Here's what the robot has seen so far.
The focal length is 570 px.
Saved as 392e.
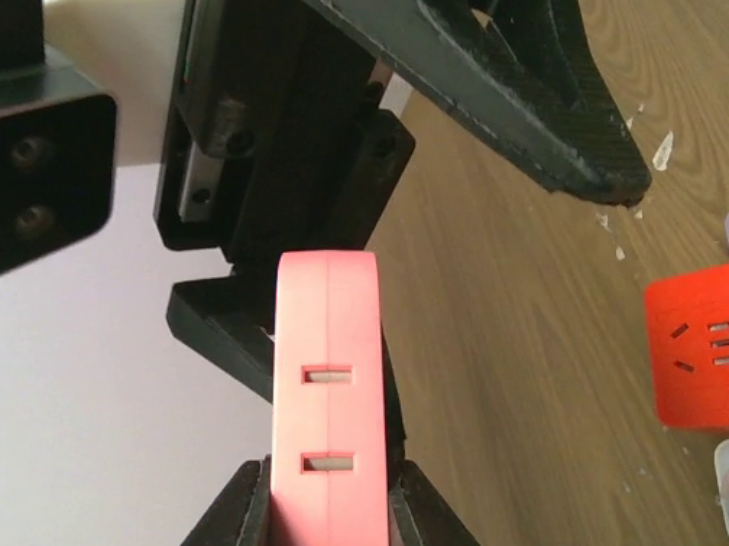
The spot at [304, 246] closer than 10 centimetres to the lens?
No
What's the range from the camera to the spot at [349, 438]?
8.0 centimetres
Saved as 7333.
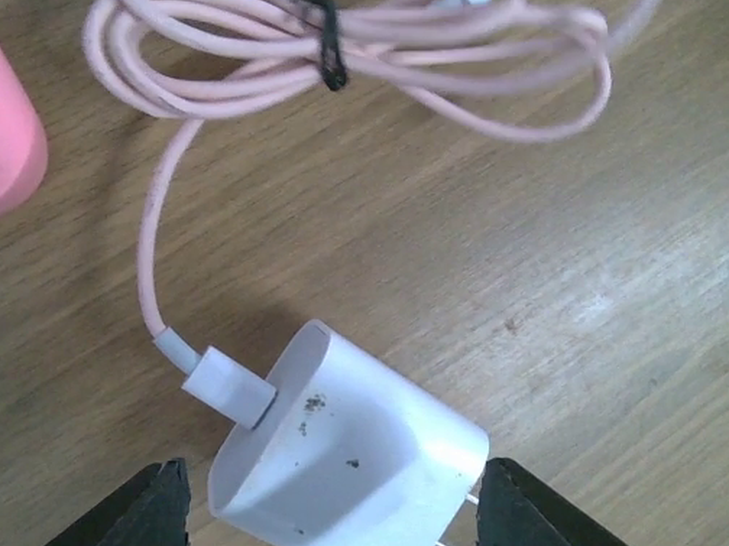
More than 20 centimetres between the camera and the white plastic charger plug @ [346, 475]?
No
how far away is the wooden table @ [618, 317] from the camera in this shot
15.3 centimetres
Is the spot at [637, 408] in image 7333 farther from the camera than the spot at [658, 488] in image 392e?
No
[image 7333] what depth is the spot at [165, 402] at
12.1 centimetres
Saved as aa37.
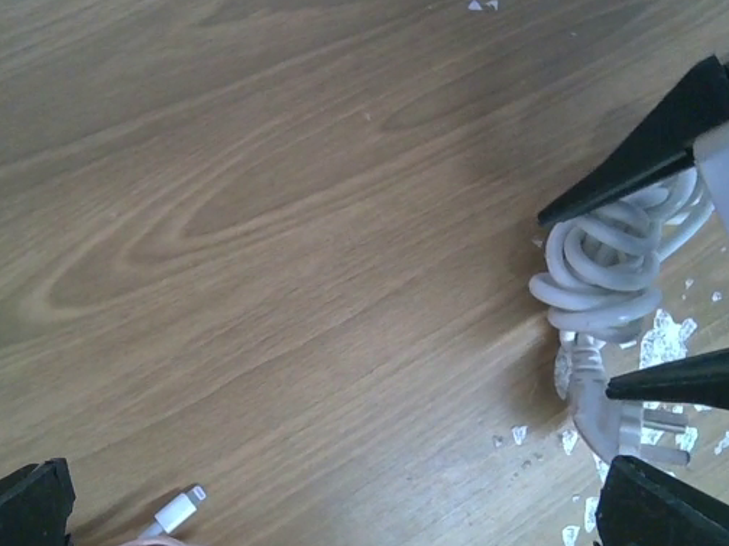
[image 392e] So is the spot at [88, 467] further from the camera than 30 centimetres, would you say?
Yes
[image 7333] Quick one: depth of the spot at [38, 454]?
11.4 centimetres
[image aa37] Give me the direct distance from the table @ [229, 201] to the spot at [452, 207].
10.0 centimetres
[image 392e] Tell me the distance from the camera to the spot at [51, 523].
49.5 centimetres
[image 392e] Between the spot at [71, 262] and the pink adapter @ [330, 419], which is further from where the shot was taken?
The spot at [71, 262]
